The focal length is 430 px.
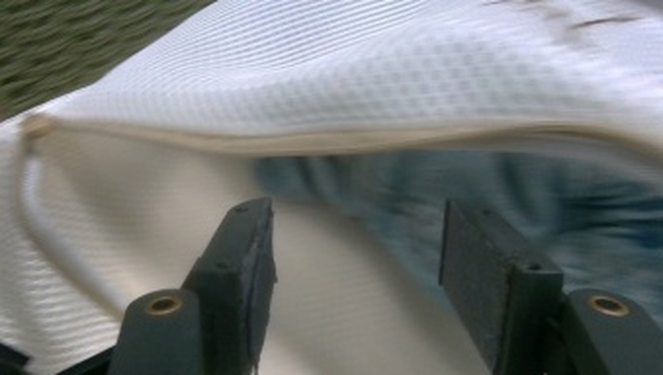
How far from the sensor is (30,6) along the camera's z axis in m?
0.208

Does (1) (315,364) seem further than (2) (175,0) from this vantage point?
No

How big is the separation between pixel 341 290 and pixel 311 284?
0.014 metres

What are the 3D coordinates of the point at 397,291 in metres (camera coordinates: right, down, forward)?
(0.031, 0.048, 0.196)

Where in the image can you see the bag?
(413, 137)

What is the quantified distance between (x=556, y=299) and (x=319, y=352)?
128 millimetres

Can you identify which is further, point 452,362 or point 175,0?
point 175,0

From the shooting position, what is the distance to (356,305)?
0.631ft

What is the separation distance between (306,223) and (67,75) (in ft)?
0.543

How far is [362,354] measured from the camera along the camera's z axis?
18.2 cm

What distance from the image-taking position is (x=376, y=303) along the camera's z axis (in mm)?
193

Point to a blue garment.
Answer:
(530,202)

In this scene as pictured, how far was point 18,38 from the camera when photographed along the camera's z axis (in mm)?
212

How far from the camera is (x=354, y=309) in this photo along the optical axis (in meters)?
0.191

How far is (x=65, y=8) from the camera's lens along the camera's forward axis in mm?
220

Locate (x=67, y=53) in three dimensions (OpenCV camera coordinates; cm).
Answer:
(-14.8, -7.5, 23.4)

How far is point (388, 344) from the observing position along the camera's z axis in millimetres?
185

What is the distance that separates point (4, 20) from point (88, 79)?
0.174 feet
